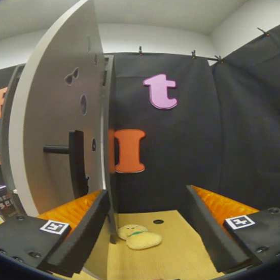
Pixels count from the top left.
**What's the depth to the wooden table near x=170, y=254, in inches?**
20.0 in

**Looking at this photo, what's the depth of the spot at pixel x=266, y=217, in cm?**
7.2 cm

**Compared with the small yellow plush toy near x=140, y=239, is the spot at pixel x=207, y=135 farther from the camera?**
Yep

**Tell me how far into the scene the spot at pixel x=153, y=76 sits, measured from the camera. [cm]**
101.2 cm

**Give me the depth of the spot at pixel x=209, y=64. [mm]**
1098 mm

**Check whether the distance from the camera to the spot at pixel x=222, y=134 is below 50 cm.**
Nope

